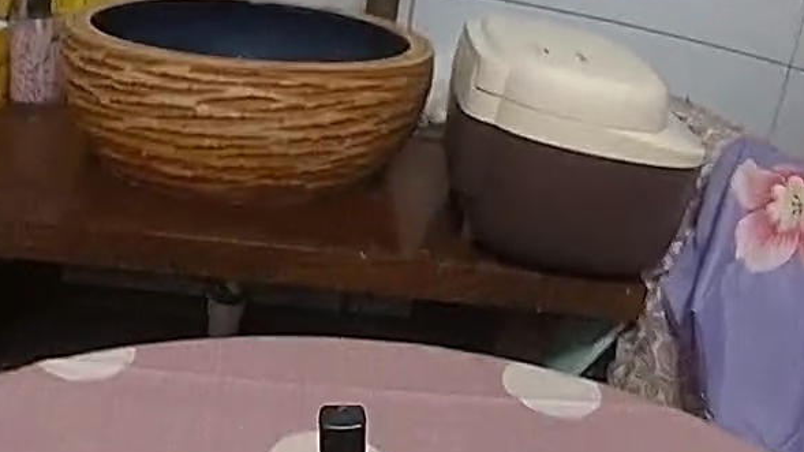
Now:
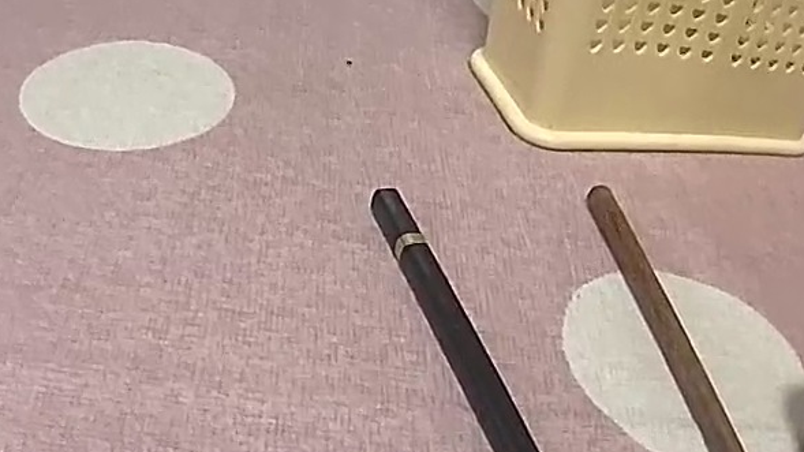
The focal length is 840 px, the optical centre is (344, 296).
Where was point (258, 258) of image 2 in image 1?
out of view
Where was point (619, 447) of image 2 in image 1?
out of view
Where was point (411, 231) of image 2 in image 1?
out of view
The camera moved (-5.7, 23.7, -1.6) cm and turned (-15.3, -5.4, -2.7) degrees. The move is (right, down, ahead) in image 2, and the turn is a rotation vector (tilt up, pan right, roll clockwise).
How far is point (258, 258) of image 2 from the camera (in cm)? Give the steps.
In image 1: out of view, so can't triangulate
Depth ≈ 21.0 cm
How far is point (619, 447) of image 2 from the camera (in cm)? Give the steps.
In image 1: out of view, so can't triangulate
Depth ≈ 18.0 cm
